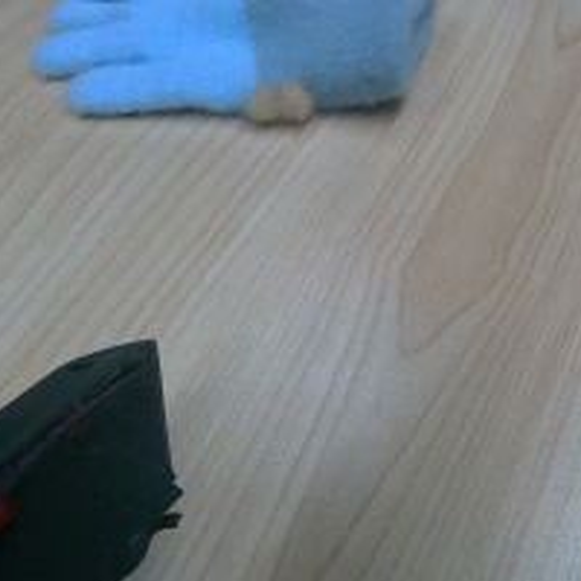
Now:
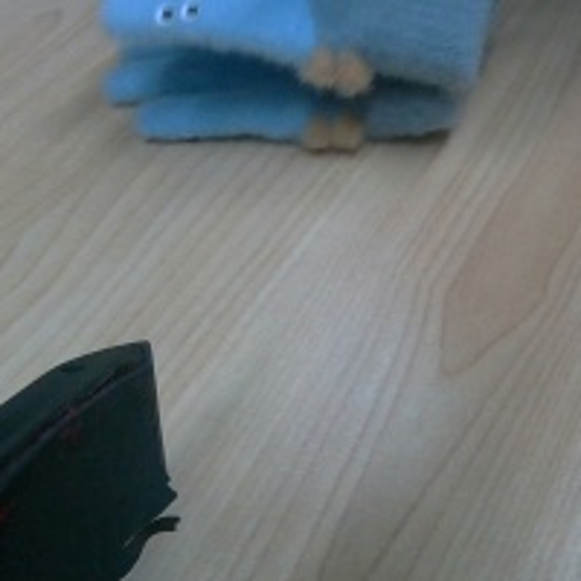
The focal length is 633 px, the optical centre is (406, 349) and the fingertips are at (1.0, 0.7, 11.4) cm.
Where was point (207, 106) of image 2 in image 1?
[147, 78]
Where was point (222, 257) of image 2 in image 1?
[166, 237]
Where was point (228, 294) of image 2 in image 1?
[173, 277]
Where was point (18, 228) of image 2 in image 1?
out of view
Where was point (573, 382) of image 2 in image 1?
[537, 356]
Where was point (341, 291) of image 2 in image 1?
[292, 270]
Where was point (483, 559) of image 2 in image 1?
[448, 543]
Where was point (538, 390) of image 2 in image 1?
[501, 366]
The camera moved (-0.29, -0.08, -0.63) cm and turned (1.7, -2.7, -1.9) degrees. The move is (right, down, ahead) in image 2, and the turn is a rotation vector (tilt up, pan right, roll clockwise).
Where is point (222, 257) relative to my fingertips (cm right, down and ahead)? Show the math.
Match in image 1: (166, 237)
Lens distortion: small
Without the rotation = (166, 237) rotated by (-1.7, 2.7, 1.9) degrees = (204, 251)
Shift in x = 204 - 222 = -18 px
Pixels from centre = 204 - 406 = -202 px
Depth = (focal length · move right - pixels from centre · move ahead) / shift = (633 · (-0.29) - (-202) · (-0.63)) / (-18) = (-183.57 - 127.26) / (-18) = -310.83 / (-18) = 17.3 cm
Right of the camera = (x - centre x) · depth / focal length = (222 - 406) · 17.3 / 633 = -5.0 cm
Down from the camera = (y - centre y) · depth / focal length = (257 - 349) · 17.3 / 633 = -2.5 cm
Offset = (right, down, depth) - fingertips = (-5.0, -2.5, 17.3) - (1.0, 0.7, 11.4) = (-6.0, -3.2, 5.9) cm
Between the fingers? no
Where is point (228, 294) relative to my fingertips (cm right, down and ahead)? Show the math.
Match in image 1: (173, 277)
Lens distortion: small
Without the rotation = (173, 277) rotated by (-1.7, 2.7, 1.9) degrees = (209, 290)
Shift in x = 209 - 228 = -19 px
Pixels from centre = 209 - 406 = -197 px
Depth = (focal length · move right - pixels from centre · move ahead) / shift = (633 · (-0.29) - (-197) · (-0.63)) / (-19) = (-183.57 - 124.11) / (-19) = -307.68 / (-19) = 16.2 cm
Right of the camera = (x - centre x) · depth / focal length = (228 - 406) · 16.2 / 633 = -4.6 cm
Down from the camera = (y - centre y) · depth / focal length = (294 - 349) · 16.2 / 633 = -1.4 cm
Offset = (right, down, depth) - fingertips = (-4.6, -1.4, 16.2) - (1.0, 0.7, 11.4) = (-5.6, -2.1, 4.8) cm
Between the fingers? no
